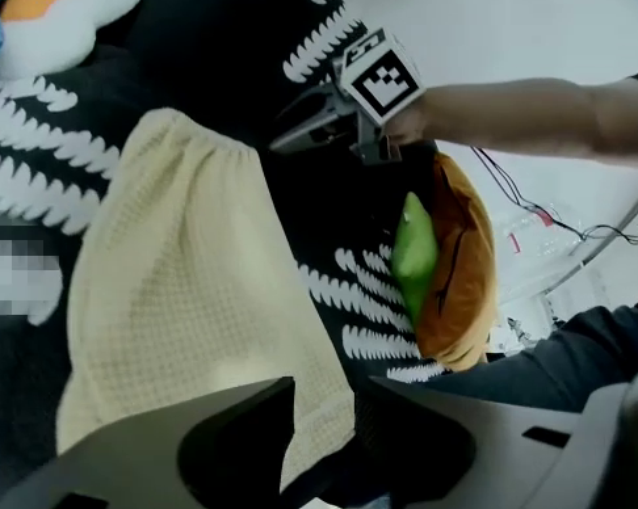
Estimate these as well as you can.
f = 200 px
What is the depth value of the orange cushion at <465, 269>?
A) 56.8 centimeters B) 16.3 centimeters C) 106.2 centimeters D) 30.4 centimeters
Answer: D
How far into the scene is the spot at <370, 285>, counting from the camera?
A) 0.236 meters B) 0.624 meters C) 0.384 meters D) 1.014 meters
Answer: C
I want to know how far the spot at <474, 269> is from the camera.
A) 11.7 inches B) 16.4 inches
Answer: A
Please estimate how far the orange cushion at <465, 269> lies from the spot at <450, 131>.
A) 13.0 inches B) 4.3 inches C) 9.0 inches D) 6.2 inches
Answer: C
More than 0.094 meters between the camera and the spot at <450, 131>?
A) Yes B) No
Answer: A
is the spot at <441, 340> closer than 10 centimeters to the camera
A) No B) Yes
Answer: A
